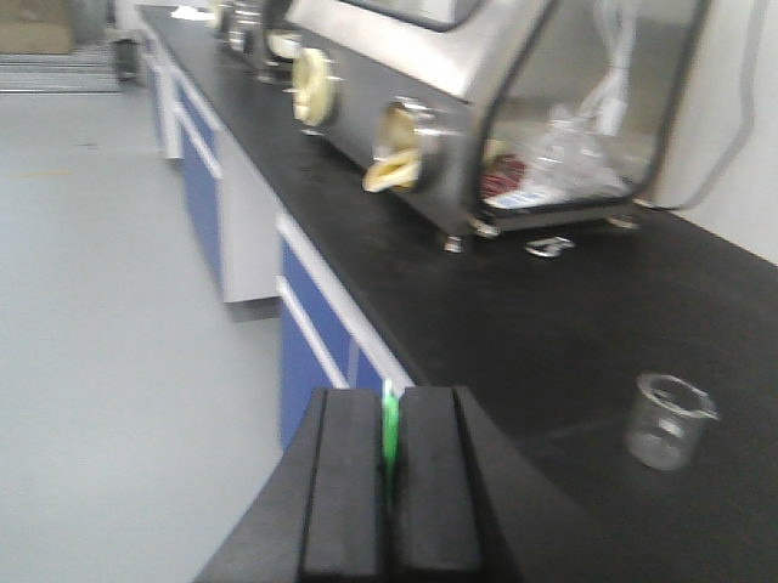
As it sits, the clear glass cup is 6.8cm tall.
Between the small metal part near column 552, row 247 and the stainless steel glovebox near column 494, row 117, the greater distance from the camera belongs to the small metal part.
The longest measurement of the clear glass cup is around 8.6cm.
